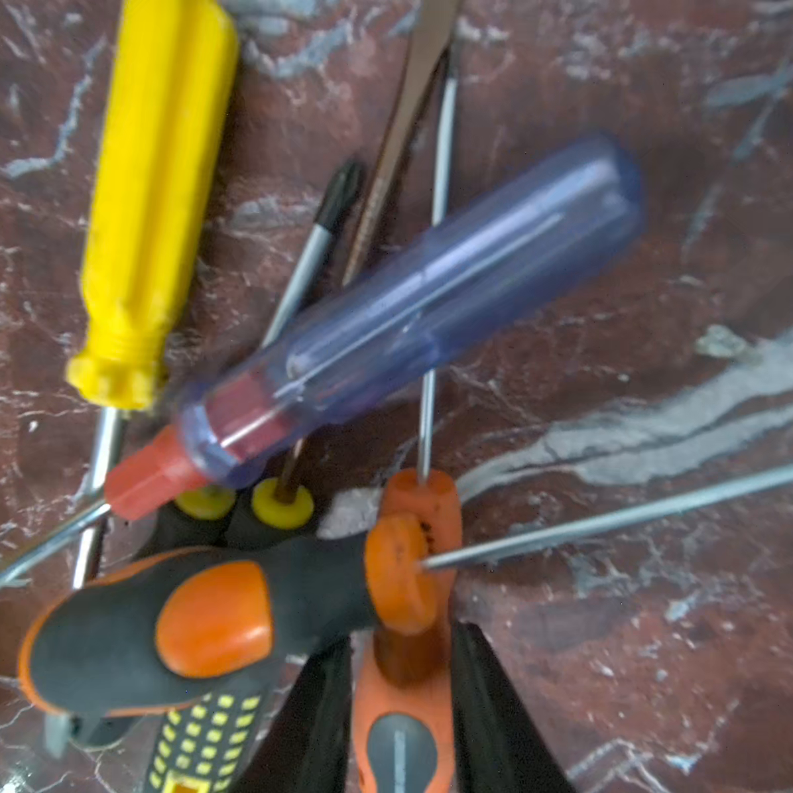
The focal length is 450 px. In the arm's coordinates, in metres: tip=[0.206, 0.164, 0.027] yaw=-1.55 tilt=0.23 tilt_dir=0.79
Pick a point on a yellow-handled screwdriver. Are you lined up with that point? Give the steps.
Yellow-handled screwdriver: pixel (176, 40)
Where the gripper would land: (399, 646)
Gap right in the picture ≈ -0.039 m
Gap up in the picture ≈ 0.106 m
Picture right, in the arm's axes = (cos(yaw), sin(yaw)) = (cos(-1.55), sin(-1.55)) = (0.021, -1.000)
Picture up, in the arm's axes = (-sin(yaw), cos(yaw)) = (1.000, 0.021)
Move = gap right · picture right + gap up · picture up = -0.039 · (0.021, -1.000) + 0.106 · (1.000, 0.021) = (0.105, 0.041) m
Target = tip + move = (0.206, 0.164) + (0.105, 0.041) = (0.311, 0.205) m
Length of the move = √(0.105² + 0.041²) = 0.113 m
Lined up (within 0.02 m)? 0.113 ≥ 0.02, so no
